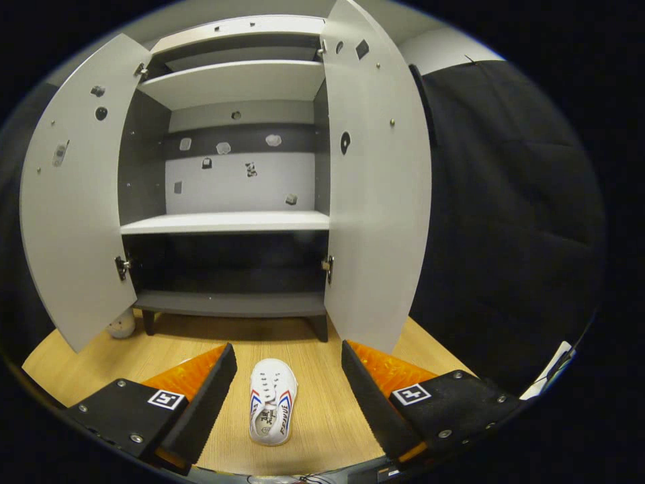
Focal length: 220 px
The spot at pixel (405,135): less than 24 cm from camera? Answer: yes
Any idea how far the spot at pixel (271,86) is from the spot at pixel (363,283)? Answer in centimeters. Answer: 58.3 cm
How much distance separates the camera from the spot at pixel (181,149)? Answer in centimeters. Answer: 47.0 cm
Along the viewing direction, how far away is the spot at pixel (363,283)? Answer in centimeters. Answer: 27.1 cm
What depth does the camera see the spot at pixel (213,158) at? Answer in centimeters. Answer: 50.9 cm
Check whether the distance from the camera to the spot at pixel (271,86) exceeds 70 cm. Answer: no
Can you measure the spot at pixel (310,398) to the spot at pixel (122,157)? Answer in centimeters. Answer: 70.5 cm
